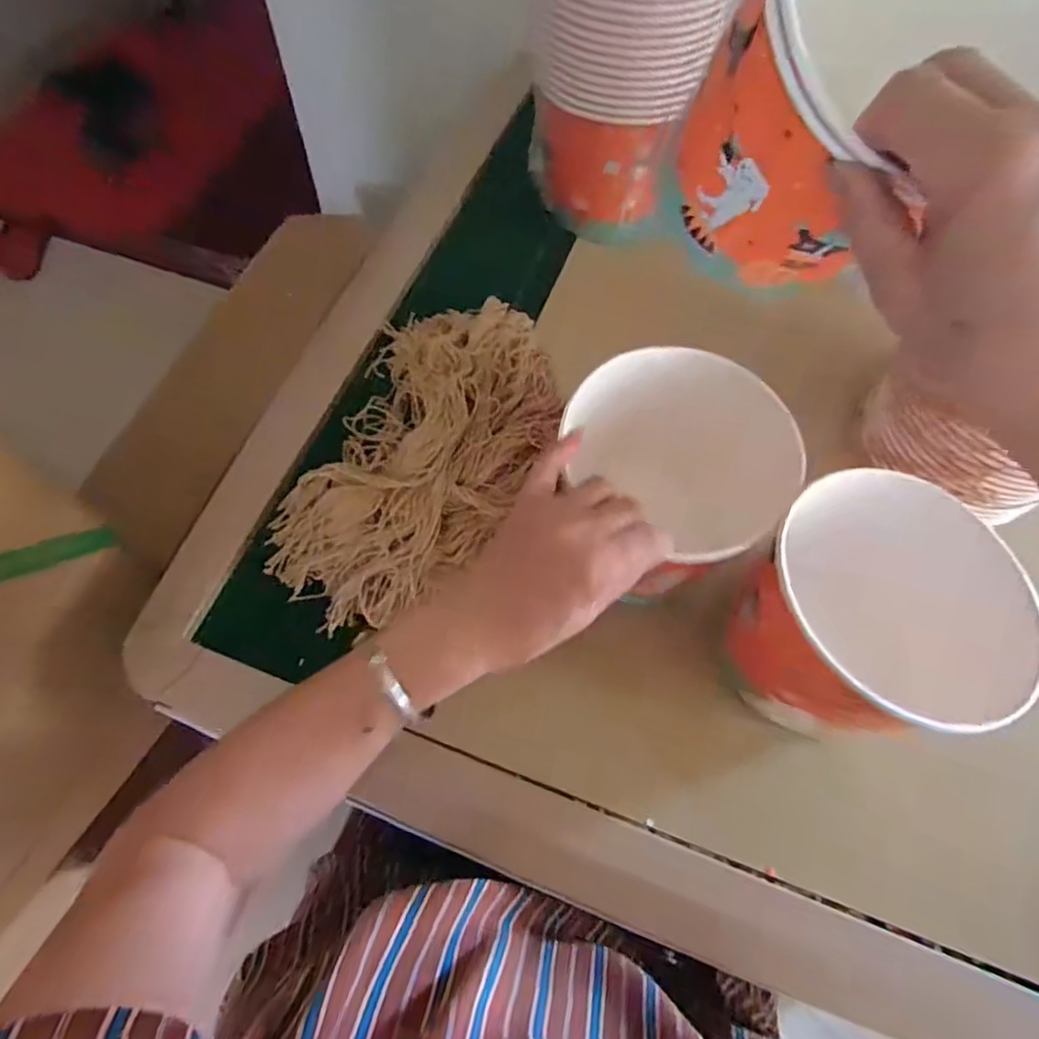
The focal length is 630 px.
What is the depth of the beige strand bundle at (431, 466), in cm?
52.7
